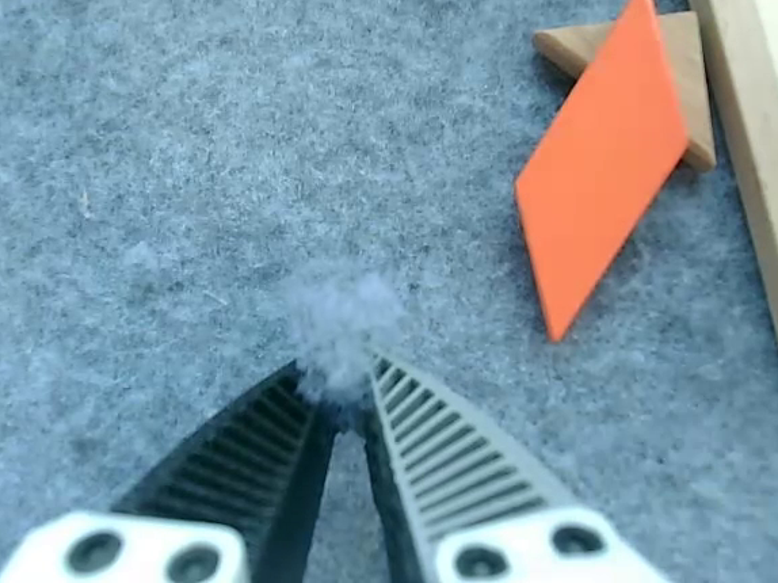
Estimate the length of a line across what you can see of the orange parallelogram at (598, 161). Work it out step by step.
Physical span ≈ 2.3 cm
Edges: (548, 129), (653, 196)
Span in the image = √((653 − 548)² + (196 − 129)²) = 125 px
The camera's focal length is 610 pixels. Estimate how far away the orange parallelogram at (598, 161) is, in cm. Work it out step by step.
Depth = focal length × physical span ÷ span in the image = 610 × 2.3 ÷ 125 = 11.2 cm
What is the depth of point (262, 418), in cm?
10.3
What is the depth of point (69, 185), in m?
0.14
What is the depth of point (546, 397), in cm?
12.5
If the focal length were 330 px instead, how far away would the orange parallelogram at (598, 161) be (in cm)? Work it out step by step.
Depth = focal length × physical span ÷ span in the image = 330 × 2.3 ÷ 125 = 6.1 cm
